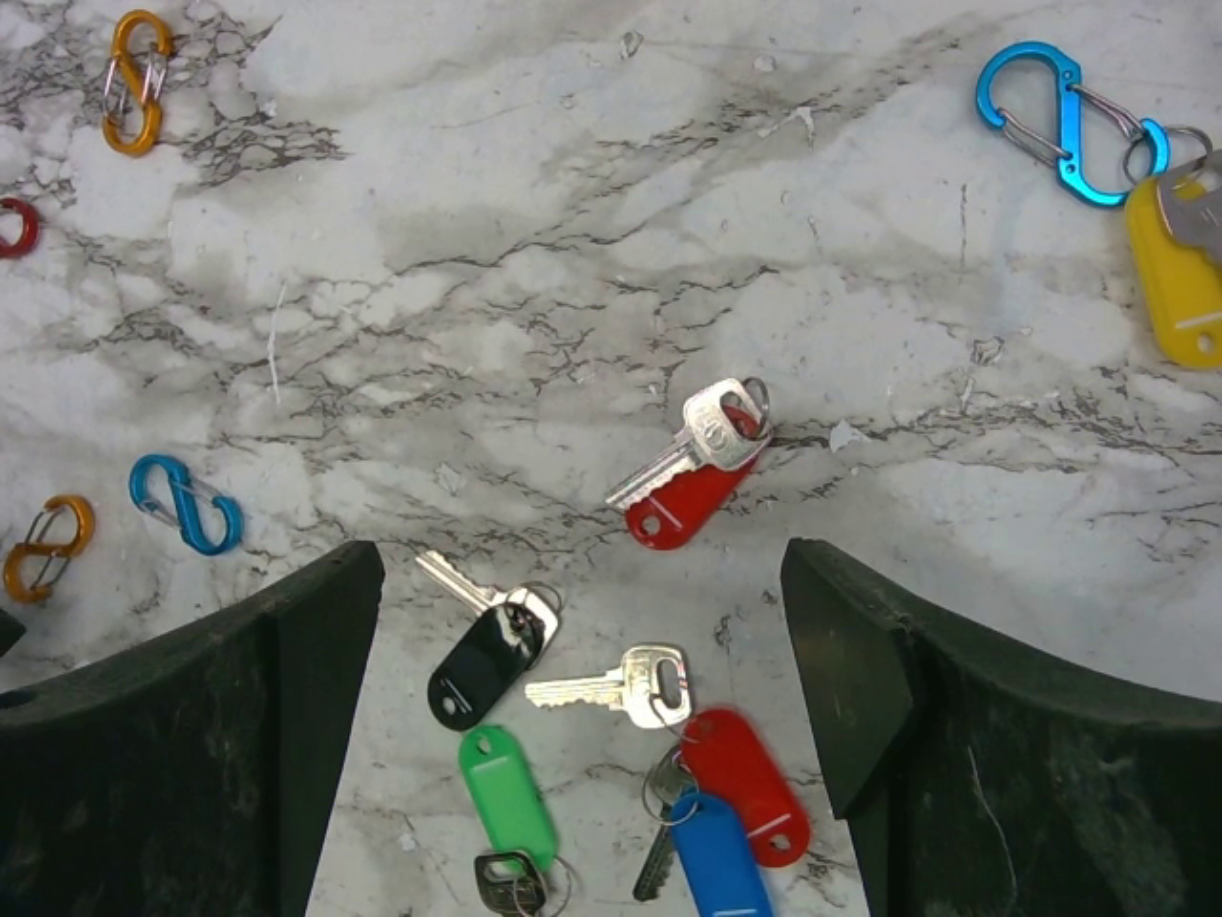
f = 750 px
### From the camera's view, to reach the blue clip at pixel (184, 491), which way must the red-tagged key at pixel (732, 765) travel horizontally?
left

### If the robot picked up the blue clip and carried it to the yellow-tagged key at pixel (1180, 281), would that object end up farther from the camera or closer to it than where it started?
closer

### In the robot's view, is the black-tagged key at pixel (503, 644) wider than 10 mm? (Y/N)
Y

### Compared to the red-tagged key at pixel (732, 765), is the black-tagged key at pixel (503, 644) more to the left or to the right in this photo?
left

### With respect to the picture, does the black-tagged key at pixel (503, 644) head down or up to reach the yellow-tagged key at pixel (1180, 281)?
up

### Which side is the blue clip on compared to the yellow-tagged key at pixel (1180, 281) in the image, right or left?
left

